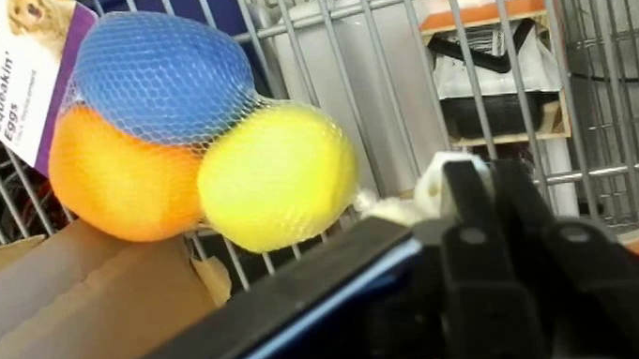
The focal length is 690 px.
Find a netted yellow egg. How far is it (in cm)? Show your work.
Pixel: (280, 166)
Endpoints: (214, 227), (342, 130)
Apparent size = sqrt((342 - 214)^2 + (227 - 130)^2) = 161 px
Actual size ≈ 7.6 cm
Depth = focal length * actual size / apparent size = 690 * 7.6 / 161 = 32.6 cm
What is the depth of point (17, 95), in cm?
36.9
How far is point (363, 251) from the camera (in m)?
0.12
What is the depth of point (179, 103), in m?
0.30
